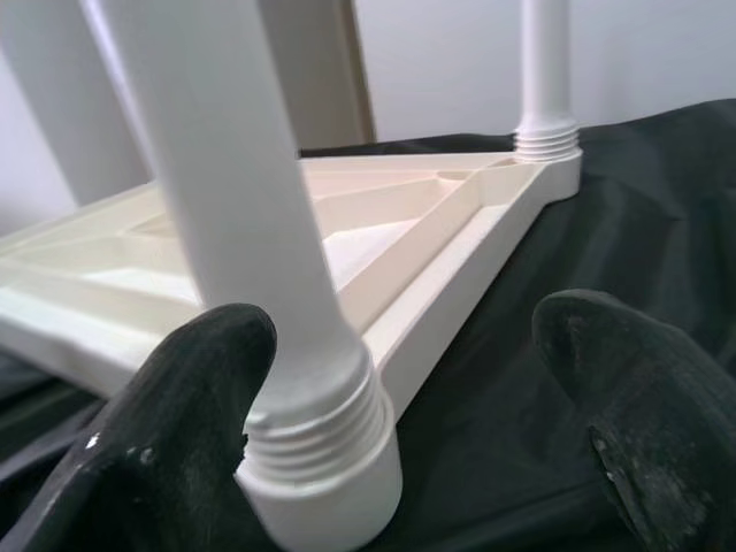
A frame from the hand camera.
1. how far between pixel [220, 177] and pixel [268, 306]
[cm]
3.5 centimeters
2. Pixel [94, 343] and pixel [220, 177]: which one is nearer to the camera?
Pixel [220, 177]
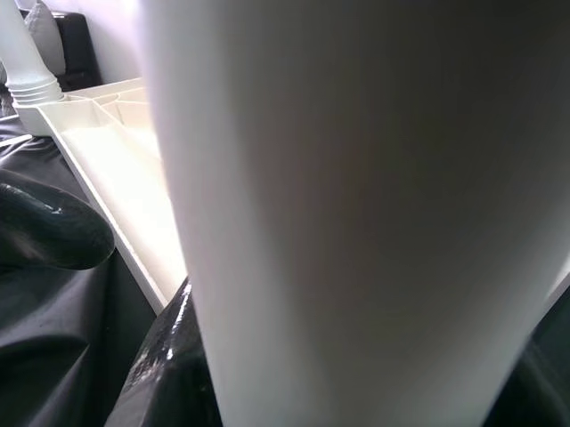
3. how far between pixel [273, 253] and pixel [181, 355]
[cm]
2.7 centimeters
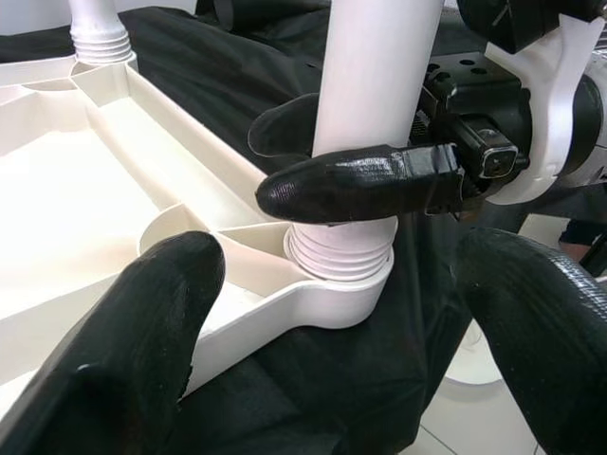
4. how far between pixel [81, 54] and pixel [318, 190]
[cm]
34.2 centimeters
